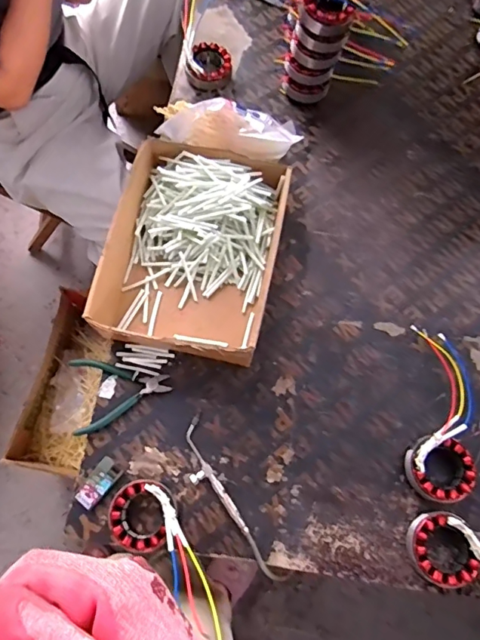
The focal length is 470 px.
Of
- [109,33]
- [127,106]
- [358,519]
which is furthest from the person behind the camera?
[127,106]

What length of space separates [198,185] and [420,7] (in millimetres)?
637

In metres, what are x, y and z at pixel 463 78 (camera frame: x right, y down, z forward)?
(0.433, -0.468, 0.913)

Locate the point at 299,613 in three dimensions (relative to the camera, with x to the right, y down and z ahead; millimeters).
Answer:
(140, 693, 1115)

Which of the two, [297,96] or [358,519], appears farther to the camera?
[297,96]

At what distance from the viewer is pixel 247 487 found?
664 millimetres

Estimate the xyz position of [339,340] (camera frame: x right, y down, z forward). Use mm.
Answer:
(154, 32, 734)

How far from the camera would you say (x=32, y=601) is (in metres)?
0.18

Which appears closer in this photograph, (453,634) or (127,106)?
(453,634)

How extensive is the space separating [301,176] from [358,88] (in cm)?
23.7

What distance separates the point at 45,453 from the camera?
3.357ft

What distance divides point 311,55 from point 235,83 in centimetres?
15.7

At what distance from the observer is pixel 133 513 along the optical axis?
25.60 inches

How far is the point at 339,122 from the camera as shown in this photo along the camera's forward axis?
0.88 m

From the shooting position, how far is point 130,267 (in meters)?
0.76

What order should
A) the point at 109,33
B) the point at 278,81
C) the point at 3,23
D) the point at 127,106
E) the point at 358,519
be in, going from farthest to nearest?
1. the point at 127,106
2. the point at 109,33
3. the point at 278,81
4. the point at 3,23
5. the point at 358,519

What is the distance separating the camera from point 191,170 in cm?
73.7

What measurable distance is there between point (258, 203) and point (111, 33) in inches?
22.47

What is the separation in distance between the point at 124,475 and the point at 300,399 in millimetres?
274

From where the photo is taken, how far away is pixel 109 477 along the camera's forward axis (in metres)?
0.65

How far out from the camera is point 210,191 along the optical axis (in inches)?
28.62

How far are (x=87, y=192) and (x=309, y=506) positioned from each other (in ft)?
2.31
